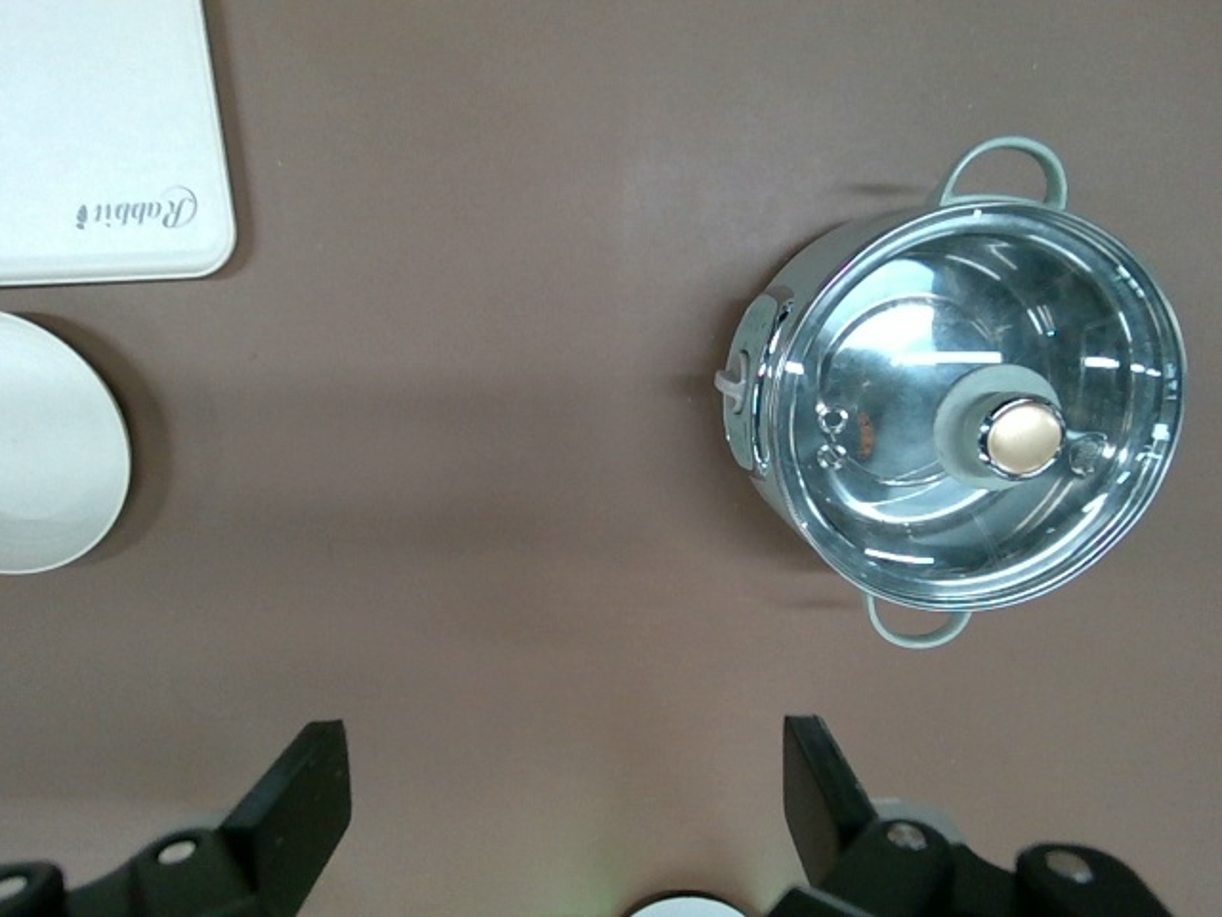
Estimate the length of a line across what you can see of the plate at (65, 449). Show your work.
True size ≈ 16.4 cm
Edges: (65, 344), (65, 562)
Size in the image = 562 - 344 = 218 px
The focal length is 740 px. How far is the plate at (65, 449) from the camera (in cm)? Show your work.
Depth = focal length · true size / size in the image = 740 · 16.4 / 218 = 55.7 cm
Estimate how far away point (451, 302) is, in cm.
53.6
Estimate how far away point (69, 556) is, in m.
0.55
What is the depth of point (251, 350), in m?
0.55
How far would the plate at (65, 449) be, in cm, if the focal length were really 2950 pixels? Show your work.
Depth = focal length · true size / size in the image = 2950 · 16.4 / 218 = 221.9 cm
